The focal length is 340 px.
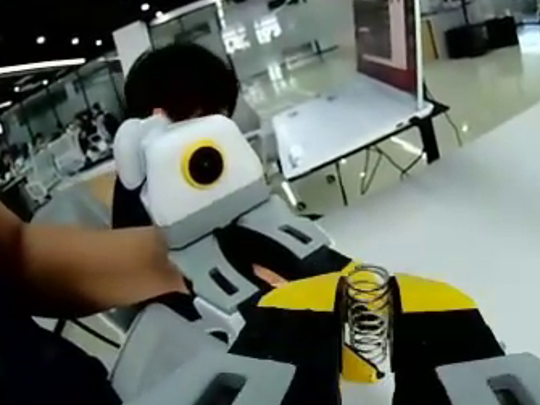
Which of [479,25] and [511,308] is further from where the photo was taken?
[479,25]

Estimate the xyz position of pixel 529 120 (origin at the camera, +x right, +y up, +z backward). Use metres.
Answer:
(0.588, 0.167, -0.604)

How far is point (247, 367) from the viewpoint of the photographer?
0.068 metres

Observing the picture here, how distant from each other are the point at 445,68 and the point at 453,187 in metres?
4.616

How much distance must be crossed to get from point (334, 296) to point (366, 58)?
70.5 cm

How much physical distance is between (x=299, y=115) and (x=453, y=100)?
9.762 ft

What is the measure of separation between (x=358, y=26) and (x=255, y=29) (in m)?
4.759

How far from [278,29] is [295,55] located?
511 mm

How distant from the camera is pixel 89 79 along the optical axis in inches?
194.24

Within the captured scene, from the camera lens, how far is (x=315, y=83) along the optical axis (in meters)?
4.720

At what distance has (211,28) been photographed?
15.993 feet

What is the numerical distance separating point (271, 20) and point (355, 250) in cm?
517.4

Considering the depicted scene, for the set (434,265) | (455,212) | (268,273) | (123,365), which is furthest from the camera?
(455,212)

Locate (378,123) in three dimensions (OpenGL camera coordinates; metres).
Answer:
(0.175, 0.128, -0.529)

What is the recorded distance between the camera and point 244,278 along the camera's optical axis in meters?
0.190

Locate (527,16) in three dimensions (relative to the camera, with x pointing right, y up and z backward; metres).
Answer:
(4.131, 2.917, -3.797)

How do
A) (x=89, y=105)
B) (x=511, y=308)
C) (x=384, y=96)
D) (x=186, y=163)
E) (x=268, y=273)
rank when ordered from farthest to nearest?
(x=89, y=105)
(x=384, y=96)
(x=511, y=308)
(x=268, y=273)
(x=186, y=163)

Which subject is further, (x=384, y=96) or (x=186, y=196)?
(x=384, y=96)

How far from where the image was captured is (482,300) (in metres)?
0.331

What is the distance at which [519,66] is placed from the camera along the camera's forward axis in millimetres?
3118

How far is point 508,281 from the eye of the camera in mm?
330

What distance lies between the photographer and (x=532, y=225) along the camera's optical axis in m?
0.374

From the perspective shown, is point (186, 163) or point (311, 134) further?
point (311, 134)
